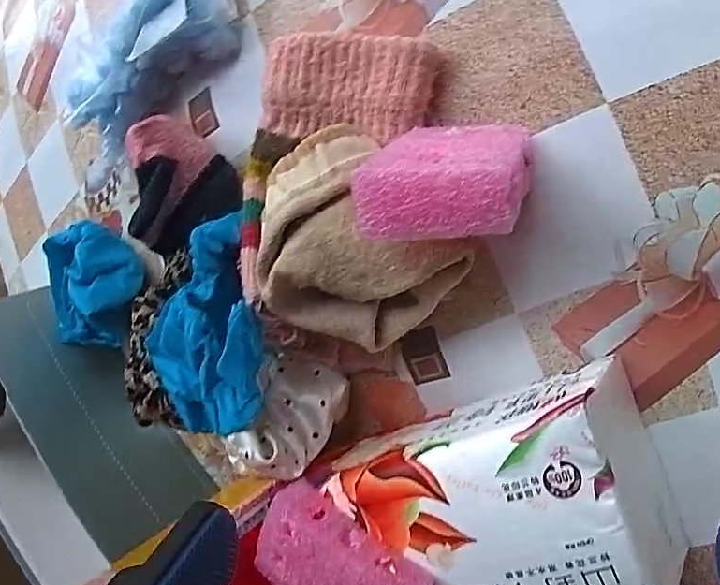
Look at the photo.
Question: i need the depth for point (639, 352)
Use cm. Format: JSON
Answer: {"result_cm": 20.3}

Question: What depth would a depth sensor at the camera report for point (448, 358) in cm? Format: JSON
Answer: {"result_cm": 24.8}

Question: Compare the depth of point (322, 455) and point (634, 50); which is closer to the camera? Format: JSON
Answer: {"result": "point (634, 50)"}

